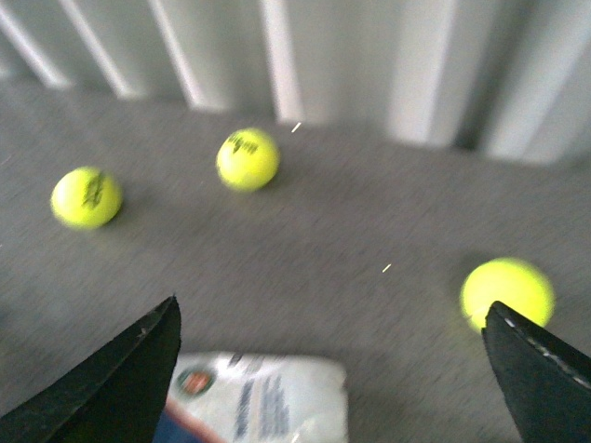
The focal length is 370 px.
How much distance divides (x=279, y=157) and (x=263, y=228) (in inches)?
4.48

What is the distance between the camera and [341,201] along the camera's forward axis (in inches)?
17.23

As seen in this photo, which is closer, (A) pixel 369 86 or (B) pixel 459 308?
(B) pixel 459 308

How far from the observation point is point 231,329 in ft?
1.17

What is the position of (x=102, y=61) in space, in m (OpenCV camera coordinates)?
(-0.273, -0.226, 0.524)

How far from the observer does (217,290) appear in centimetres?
38.3

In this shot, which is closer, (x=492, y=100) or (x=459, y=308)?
(x=459, y=308)

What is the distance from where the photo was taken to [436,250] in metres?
0.39

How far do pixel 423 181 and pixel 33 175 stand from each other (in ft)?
1.72

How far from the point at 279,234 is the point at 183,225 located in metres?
0.12

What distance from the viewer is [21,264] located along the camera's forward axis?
1.397 feet

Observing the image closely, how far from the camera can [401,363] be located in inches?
12.67

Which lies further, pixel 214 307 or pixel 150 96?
pixel 150 96

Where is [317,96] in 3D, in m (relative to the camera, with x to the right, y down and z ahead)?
(0.028, -0.157, 0.465)

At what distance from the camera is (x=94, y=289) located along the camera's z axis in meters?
0.40

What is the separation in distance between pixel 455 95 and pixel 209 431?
39.4 centimetres

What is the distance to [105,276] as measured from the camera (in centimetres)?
40.4

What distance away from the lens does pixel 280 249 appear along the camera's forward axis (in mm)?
405

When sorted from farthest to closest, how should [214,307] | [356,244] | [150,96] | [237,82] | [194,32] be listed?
[150,96], [237,82], [194,32], [356,244], [214,307]

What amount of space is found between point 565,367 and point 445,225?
1.145 feet

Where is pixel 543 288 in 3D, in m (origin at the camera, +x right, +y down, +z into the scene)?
(0.196, 0.053, 0.289)

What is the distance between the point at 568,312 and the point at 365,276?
18.5 centimetres

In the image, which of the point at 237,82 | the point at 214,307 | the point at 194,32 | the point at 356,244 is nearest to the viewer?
the point at 214,307
